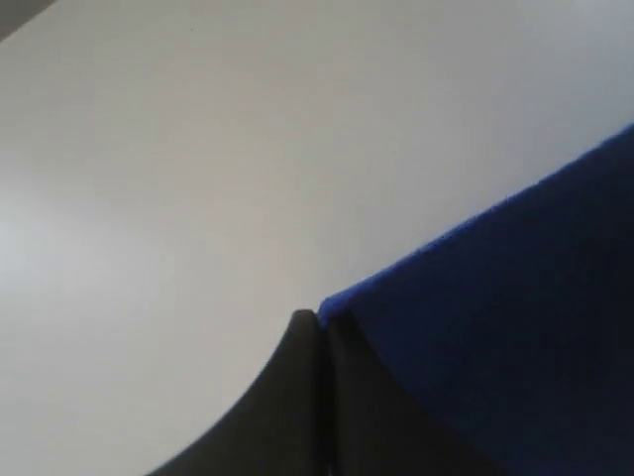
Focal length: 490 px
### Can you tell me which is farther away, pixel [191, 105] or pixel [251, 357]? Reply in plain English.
Pixel [191, 105] sits farther back.

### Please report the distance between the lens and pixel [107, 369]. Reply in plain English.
It's 255 millimeters away.

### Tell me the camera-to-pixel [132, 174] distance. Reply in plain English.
Around 287 millimeters.

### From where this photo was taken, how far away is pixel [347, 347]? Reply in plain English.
That's 95 millimeters.

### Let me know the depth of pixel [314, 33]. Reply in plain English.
Depth: 286 millimeters.

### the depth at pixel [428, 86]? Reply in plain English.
259 millimeters.

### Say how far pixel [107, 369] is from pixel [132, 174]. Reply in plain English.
109 millimeters

